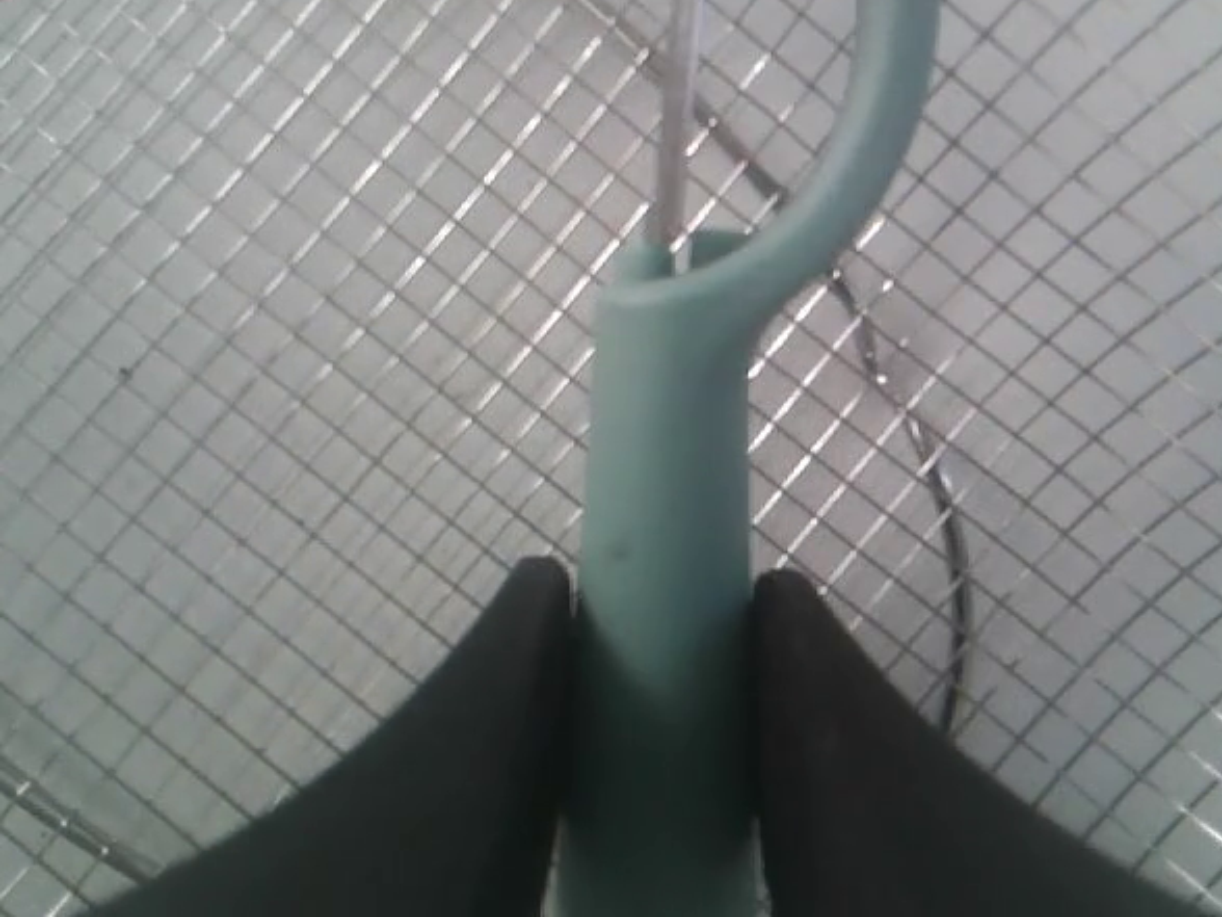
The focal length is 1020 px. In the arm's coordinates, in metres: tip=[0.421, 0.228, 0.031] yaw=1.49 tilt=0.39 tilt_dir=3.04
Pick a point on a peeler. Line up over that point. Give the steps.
Peeler: pixel (666, 441)
Going straight down, the gripper lands at: (657, 643)
Gap right in the picture ≈ 0.000 m
Gap up in the picture ≈ 0.024 m
Picture right, in the arm's axes = (cos(yaw), sin(yaw)) = (cos(1.49), sin(1.49)) = (0.081, 0.997)
Picture up, in the arm's axes = (-sin(yaw), cos(yaw)) = (-0.997, 0.081)
Move = gap right * picture right + gap up * picture up = 0.000 * (0.081, 0.997) + 0.024 * (-0.997, 0.081) = (-0.024, 0.002) m
Goal = tip + move = (0.421, 0.228) + (-0.024, 0.002) = (0.397, 0.230) m
Distance to move = sqrt((-0.024)^2 + 0.002^2) = 0.024 m
Lined up already (within 0.02 m)? 0.024 >= 0.02, so no
